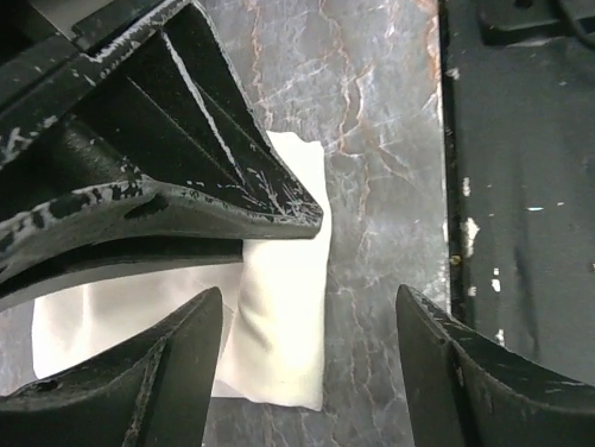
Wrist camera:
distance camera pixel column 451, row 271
15.7 centimeters
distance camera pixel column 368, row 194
17.4 centimeters
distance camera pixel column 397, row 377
10.8 centimeters
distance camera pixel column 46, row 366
18.9 centimeters
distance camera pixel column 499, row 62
16.9 centimeters
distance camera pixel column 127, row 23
9.8 centimeters
